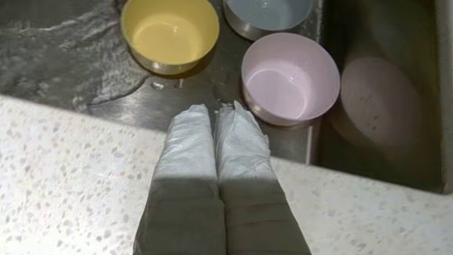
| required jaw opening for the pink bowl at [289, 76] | 4.1in. |
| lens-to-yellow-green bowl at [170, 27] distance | 19.4in. |
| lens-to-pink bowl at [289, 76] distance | 18.4in. |
